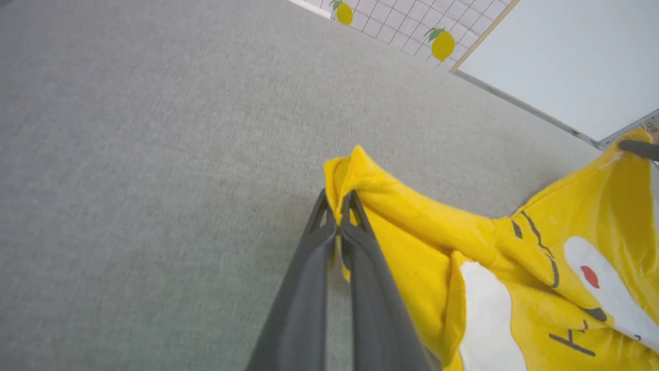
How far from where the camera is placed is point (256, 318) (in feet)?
0.446

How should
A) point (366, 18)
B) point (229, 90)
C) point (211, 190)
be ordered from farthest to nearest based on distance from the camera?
point (366, 18)
point (229, 90)
point (211, 190)

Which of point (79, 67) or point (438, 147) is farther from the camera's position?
point (438, 147)

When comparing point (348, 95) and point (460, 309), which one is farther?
point (348, 95)

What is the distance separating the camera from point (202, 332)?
0.125 metres

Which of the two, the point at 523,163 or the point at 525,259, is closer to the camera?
the point at 525,259

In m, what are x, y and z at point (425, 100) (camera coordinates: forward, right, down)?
(0.298, 0.116, -0.090)

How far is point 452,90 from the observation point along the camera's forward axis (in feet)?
1.125

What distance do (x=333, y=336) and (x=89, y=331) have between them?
119 millimetres

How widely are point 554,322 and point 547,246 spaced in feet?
0.247

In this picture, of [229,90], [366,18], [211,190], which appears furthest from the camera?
[366,18]

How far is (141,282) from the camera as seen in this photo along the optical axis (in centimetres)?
12.4

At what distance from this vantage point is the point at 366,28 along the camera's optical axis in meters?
0.790

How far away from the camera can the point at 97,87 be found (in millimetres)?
166

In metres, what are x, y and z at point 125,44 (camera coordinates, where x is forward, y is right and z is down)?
(0.193, -0.161, -0.104)

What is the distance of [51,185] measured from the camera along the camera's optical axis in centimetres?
12.9

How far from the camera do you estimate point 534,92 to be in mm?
1124

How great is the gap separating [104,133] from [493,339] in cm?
28.6

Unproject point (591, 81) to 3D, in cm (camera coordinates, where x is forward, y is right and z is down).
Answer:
(104.3, 116.0, -41.5)

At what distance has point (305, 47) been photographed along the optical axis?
0.876 ft

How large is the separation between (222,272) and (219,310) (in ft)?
0.064

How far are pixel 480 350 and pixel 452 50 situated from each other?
916 millimetres

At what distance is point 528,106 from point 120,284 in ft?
5.071
